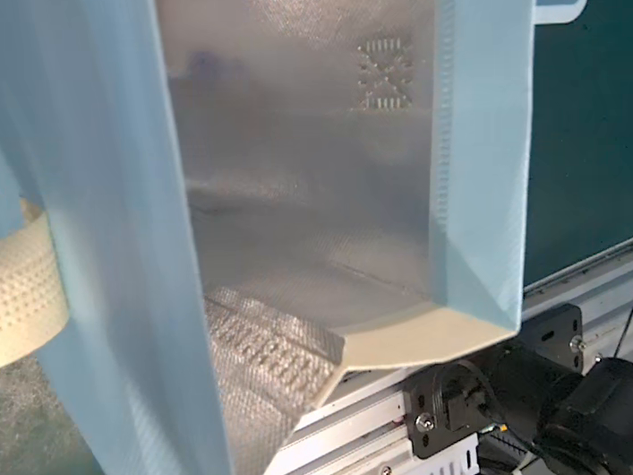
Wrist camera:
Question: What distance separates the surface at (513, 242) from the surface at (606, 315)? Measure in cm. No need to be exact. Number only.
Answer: 53

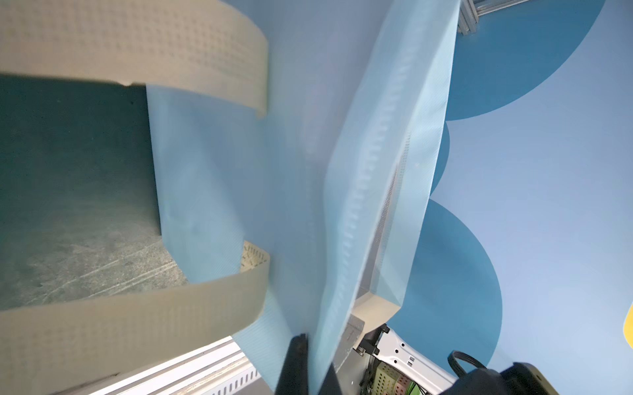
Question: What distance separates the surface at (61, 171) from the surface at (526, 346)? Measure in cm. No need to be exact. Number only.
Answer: 92

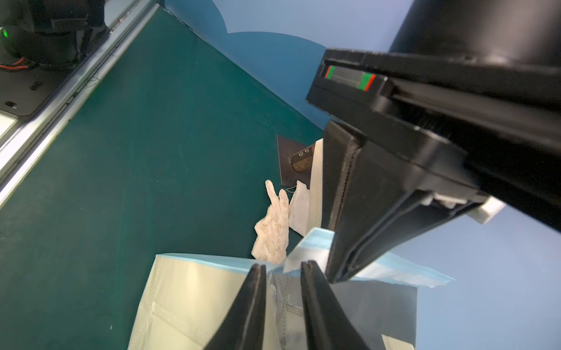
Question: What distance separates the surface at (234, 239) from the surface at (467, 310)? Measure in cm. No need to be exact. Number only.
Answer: 52

